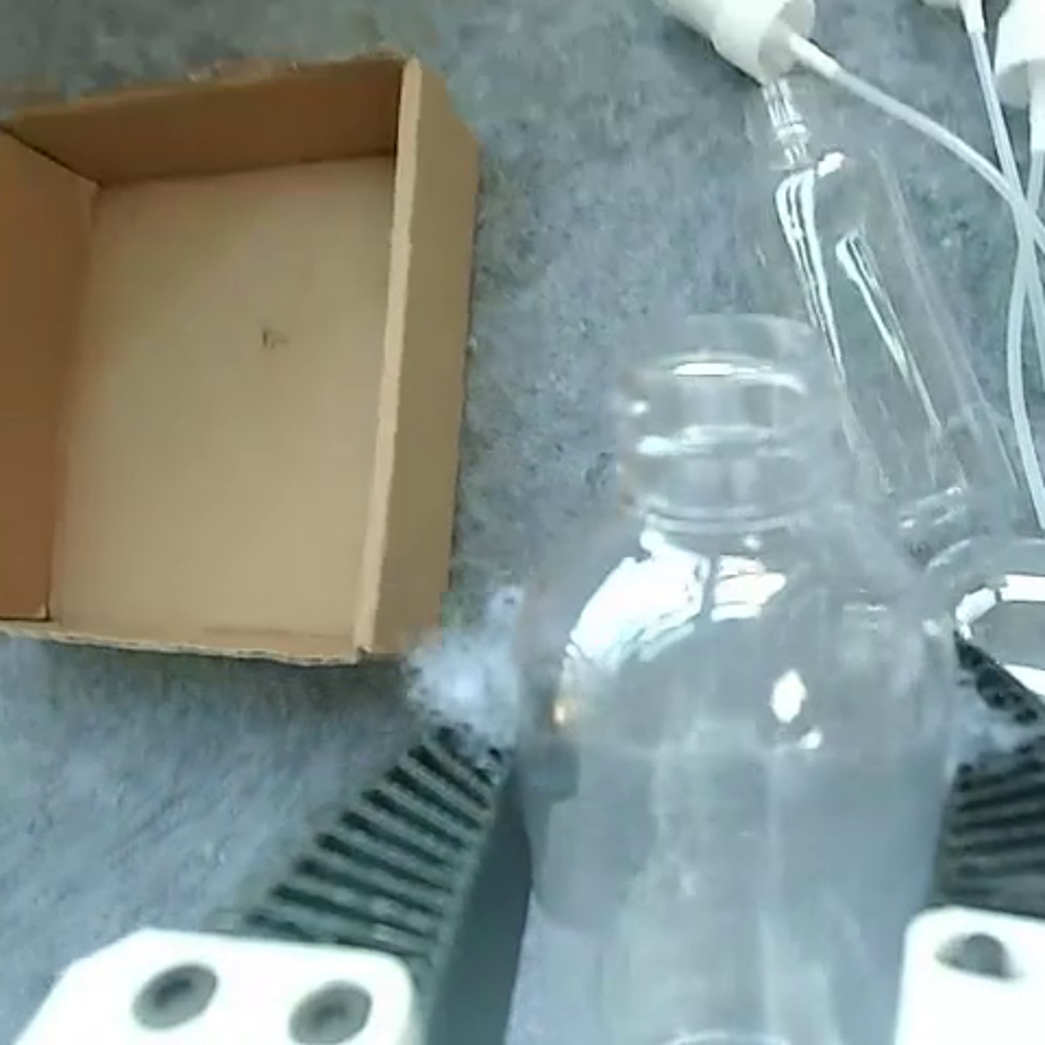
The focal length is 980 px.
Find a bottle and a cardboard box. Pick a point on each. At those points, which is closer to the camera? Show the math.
Bottle: pixel (841, 266), depth ≈ 25.2 cm
Cardboard box: pixel (197, 392), depth ≈ 30.7 cm
Depths: 25.2 < 30.7
Closer to the camera: bottle
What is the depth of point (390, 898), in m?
0.09
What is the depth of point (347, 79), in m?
0.26
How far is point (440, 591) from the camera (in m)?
0.27
